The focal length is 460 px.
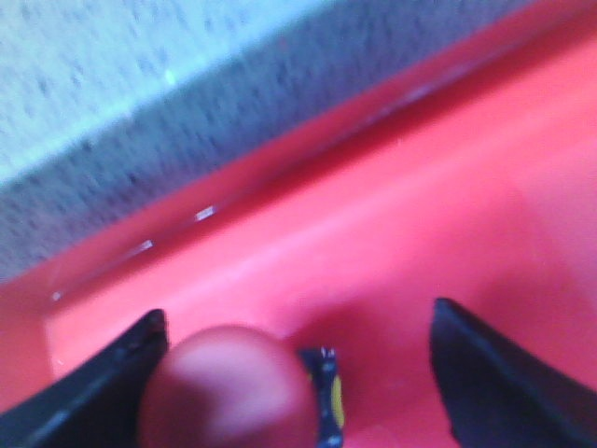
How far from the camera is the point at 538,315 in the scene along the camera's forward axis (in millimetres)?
151

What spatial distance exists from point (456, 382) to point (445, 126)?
10.7 centimetres

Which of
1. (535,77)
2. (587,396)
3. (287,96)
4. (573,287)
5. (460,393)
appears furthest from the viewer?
(535,77)

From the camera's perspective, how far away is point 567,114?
167 mm

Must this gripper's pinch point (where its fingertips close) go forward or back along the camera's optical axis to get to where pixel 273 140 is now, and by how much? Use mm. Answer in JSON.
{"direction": "forward", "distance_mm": 20}

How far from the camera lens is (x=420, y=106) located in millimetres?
181

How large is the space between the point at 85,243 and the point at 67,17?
0.229 feet

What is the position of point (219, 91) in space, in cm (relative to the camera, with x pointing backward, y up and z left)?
(-10.7, 2.8, 1.8)

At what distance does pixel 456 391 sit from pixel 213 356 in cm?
5.3

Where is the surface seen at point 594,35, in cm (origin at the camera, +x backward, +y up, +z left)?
(-17.2, 6.6, -11.1)

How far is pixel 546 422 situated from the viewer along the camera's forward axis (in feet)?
0.217

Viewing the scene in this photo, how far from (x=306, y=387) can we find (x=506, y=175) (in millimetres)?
112

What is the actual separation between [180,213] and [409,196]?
85 mm

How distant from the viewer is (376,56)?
0.394 ft

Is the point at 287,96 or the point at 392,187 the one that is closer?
the point at 287,96

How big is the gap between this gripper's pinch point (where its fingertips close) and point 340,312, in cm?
5.3

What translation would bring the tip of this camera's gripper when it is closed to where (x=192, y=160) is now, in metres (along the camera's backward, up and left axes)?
(-0.012, 0.047, 0.032)

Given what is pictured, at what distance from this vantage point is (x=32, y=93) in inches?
4.32

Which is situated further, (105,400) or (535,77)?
(535,77)

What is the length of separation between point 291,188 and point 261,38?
91 millimetres

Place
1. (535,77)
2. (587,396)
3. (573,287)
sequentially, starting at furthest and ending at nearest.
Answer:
(535,77) > (573,287) > (587,396)

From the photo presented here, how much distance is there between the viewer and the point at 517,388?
7.5 cm

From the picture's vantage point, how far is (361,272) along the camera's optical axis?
0.170 metres

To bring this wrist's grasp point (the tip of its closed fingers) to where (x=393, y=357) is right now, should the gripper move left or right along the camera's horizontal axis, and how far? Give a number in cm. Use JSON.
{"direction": "right", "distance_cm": 3.0}

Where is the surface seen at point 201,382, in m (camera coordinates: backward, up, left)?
(-0.092, -0.034, 0.019)

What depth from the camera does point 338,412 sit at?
0.132 meters

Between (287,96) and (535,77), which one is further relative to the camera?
(535,77)
